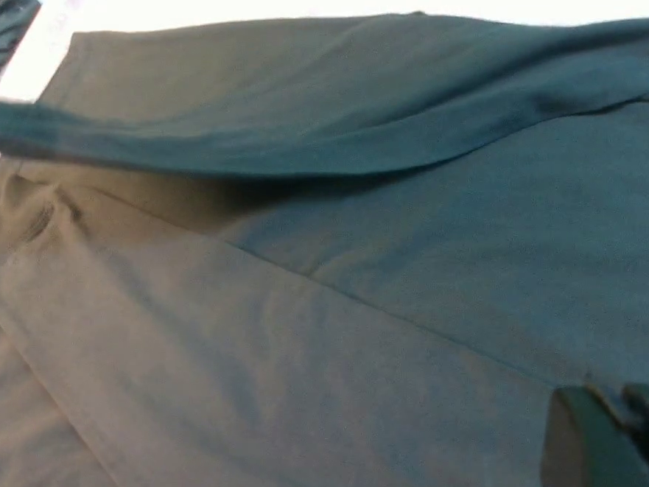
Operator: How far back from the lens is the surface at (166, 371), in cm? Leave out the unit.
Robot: 41.2
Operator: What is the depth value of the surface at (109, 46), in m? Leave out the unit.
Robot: 0.648
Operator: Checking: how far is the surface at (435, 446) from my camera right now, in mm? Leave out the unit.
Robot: 338
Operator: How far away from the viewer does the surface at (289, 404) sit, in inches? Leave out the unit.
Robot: 14.8
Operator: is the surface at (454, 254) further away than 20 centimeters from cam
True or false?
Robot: True
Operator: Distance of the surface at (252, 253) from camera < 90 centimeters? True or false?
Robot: True
